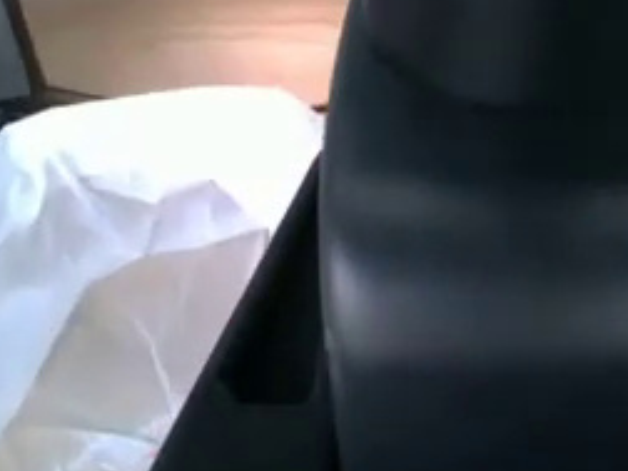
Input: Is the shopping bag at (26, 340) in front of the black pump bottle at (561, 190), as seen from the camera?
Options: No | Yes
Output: No
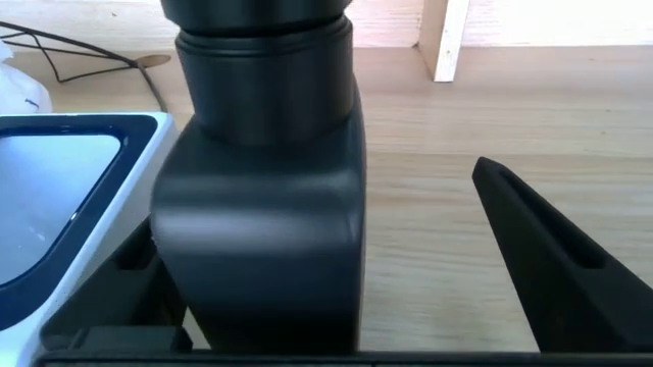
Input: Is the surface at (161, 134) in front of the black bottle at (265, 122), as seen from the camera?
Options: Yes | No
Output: No
